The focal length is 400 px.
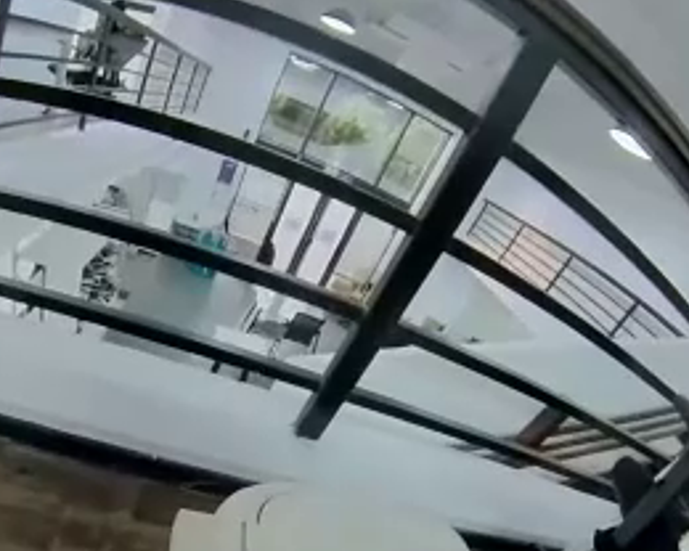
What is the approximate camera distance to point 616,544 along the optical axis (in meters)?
0.586

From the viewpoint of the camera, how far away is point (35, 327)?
73.5cm

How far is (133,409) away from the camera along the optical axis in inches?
26.52

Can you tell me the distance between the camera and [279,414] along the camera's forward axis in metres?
0.867

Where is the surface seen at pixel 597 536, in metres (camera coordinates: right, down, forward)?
(0.525, 0.455, 0.629)

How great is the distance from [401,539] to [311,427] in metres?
0.510

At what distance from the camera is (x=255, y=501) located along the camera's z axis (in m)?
0.297

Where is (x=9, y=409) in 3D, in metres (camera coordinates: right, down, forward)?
(-0.603, 0.201, 0.539)

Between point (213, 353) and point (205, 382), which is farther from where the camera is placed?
point (205, 382)

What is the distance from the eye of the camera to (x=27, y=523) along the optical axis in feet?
1.427

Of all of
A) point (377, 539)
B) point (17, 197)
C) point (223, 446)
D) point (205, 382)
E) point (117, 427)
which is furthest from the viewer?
point (205, 382)

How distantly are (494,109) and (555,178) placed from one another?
164mm

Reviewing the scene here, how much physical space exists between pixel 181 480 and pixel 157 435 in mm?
106

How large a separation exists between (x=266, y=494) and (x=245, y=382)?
62.9 cm

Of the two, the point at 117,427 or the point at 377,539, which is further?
the point at 117,427

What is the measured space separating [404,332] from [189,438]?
1.512 ft

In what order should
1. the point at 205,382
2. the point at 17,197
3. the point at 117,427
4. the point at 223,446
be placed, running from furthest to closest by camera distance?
the point at 205,382 → the point at 223,446 → the point at 117,427 → the point at 17,197

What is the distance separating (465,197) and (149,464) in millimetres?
723

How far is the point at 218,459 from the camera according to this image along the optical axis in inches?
26.35

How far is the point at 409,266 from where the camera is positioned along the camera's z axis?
70.2cm

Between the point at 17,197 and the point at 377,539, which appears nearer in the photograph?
the point at 377,539

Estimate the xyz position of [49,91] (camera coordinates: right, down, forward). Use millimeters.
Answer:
(-402, -302, 504)

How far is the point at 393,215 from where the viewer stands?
2.206 ft
